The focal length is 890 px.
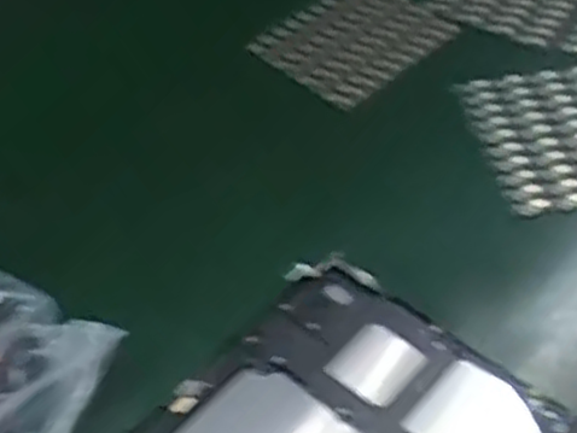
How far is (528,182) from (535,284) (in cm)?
5.9

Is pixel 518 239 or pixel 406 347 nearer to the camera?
pixel 406 347

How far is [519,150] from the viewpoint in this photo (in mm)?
463

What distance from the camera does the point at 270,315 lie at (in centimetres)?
36.3

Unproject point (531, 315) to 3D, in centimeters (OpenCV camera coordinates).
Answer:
(11.1, 4.5, 40.4)

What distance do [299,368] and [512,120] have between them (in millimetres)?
205

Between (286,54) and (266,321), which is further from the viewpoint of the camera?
(286,54)

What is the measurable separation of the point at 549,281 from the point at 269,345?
145 mm

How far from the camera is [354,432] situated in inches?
13.14

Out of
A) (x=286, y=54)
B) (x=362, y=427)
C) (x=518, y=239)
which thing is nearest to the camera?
(x=362, y=427)

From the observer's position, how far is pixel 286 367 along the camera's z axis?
1.149 feet

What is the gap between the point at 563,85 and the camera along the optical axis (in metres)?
0.495

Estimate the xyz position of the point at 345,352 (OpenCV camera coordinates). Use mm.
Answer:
(23, 54, 354)

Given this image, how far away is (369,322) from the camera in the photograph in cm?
36.2

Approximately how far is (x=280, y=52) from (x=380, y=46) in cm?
5.7

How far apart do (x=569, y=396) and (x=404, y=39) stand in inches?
9.26

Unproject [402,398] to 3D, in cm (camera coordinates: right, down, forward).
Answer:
(4.4, 7.1, 34.2)

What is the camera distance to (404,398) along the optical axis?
0.343 metres

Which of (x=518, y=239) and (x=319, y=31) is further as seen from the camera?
(x=319, y=31)

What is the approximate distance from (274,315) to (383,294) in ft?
0.153

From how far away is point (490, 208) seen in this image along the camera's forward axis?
44.5cm

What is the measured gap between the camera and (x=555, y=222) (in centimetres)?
43.3

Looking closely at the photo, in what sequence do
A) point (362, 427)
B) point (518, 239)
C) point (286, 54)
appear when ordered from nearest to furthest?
point (362, 427) → point (518, 239) → point (286, 54)
